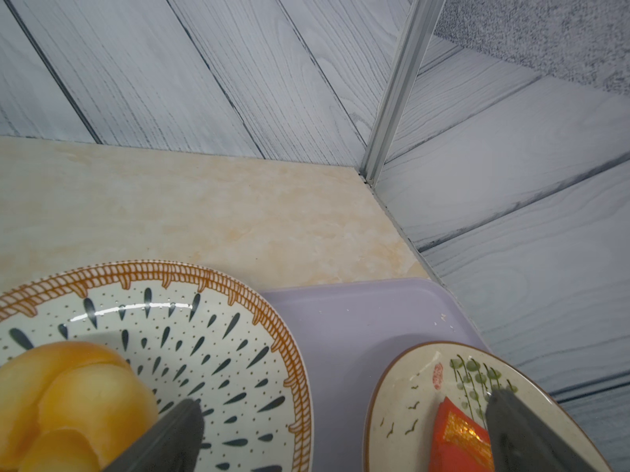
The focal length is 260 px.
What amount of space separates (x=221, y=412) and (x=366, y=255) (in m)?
0.212

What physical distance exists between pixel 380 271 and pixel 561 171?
0.669ft

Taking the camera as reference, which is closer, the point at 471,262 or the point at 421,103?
the point at 471,262

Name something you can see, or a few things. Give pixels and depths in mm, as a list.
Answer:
- cream plate (403, 394): 185 mm
- red packet (456, 443): 159 mm

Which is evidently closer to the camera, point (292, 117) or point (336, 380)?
point (336, 380)

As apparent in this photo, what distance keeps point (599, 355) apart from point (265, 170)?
1.406ft

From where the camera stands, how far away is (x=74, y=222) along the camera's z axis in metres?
0.258

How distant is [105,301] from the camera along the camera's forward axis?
17.9 cm

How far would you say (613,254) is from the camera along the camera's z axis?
22.2 centimetres

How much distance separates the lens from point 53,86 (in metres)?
0.339

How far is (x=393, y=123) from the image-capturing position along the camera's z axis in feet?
1.482

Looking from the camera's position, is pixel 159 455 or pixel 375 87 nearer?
pixel 159 455

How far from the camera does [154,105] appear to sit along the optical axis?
1.220 ft

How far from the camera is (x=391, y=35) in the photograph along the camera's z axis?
1.340ft

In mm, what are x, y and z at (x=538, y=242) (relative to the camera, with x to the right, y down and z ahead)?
(241, 7, 273)

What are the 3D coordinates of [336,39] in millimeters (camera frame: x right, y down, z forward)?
(32, -259, 391)

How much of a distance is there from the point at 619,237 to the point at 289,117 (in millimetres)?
409

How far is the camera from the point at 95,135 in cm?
37.5
